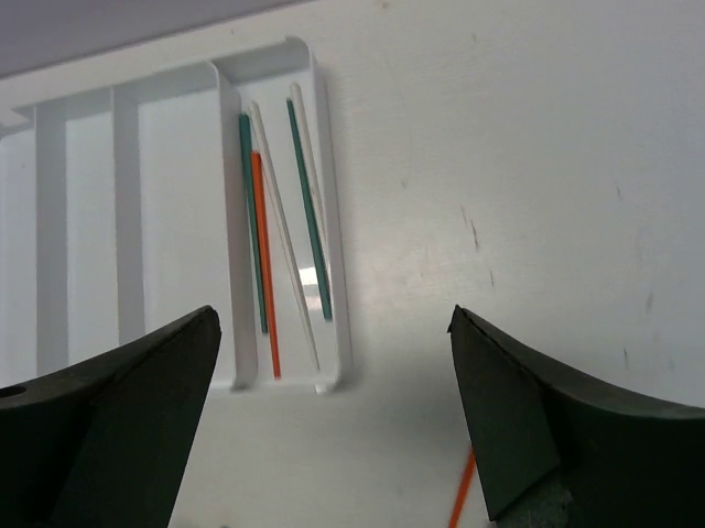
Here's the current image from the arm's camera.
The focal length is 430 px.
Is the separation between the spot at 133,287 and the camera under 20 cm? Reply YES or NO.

NO

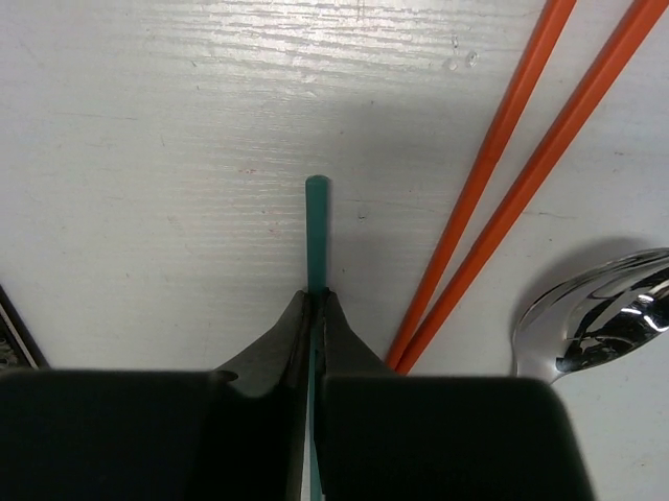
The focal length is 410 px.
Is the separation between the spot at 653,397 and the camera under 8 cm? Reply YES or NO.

NO

